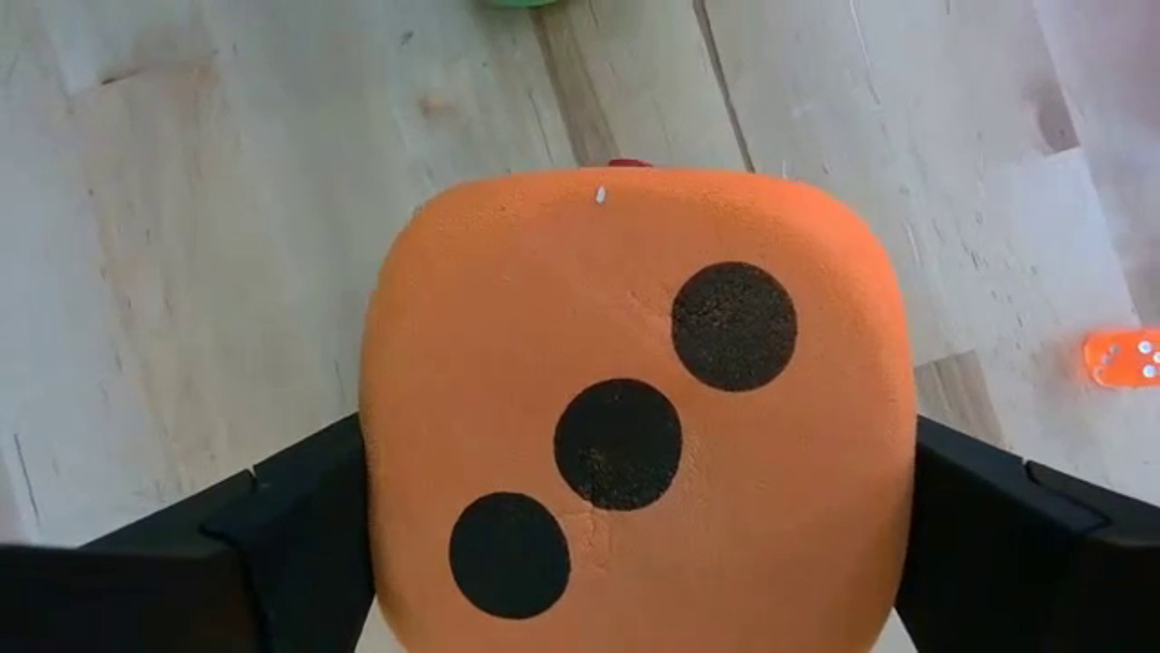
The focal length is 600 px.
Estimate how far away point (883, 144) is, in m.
0.157
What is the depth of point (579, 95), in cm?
15.9
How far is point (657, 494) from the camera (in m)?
0.078
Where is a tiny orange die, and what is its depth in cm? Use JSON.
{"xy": [1126, 356], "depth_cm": 14.6}
